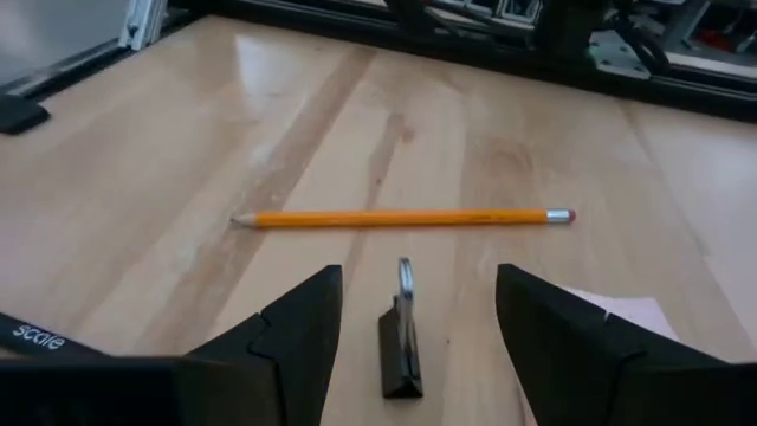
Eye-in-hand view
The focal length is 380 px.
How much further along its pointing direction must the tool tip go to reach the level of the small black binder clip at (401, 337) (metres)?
Estimated 0.024 metres.
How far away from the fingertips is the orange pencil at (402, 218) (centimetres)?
9.5 centimetres in a straight line.
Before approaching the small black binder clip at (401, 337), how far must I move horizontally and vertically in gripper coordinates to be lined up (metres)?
It's 0.002 metres to the left and 0.039 metres down in the gripper's frame.
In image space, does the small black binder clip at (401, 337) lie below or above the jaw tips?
The small black binder clip at (401, 337) appears below the jaw tips in the picture.
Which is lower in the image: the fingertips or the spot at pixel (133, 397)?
The spot at pixel (133, 397) is lower in the image.
